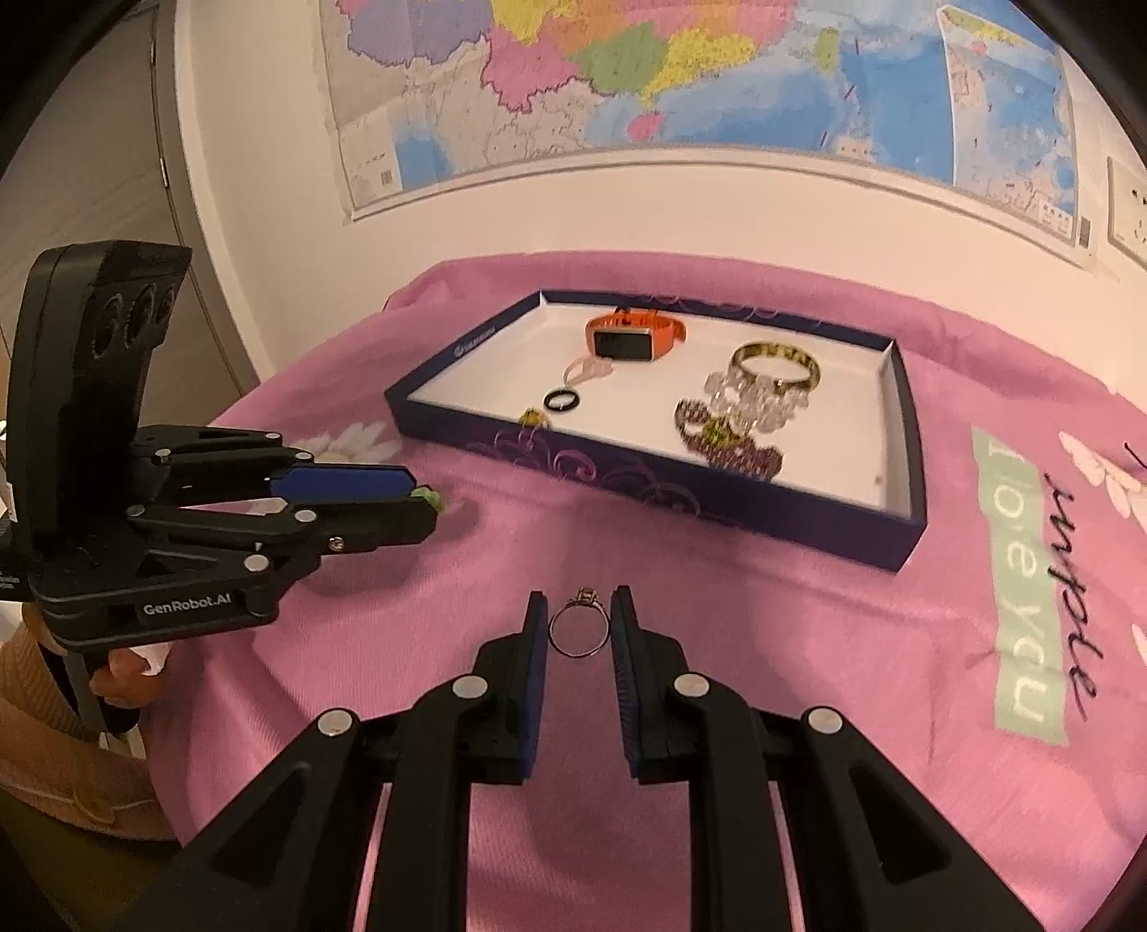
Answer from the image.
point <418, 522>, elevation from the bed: 0.039 m
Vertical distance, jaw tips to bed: 0.029 m
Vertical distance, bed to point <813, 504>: 0.026 m
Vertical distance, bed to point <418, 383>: 0.022 m
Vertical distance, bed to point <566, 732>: 0.000 m
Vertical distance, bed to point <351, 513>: 0.057 m
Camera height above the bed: 0.144 m
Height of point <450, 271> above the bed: 0.029 m
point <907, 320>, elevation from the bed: 0.023 m
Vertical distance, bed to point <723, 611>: 0.000 m
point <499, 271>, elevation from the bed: 0.024 m
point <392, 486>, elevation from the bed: 0.042 m
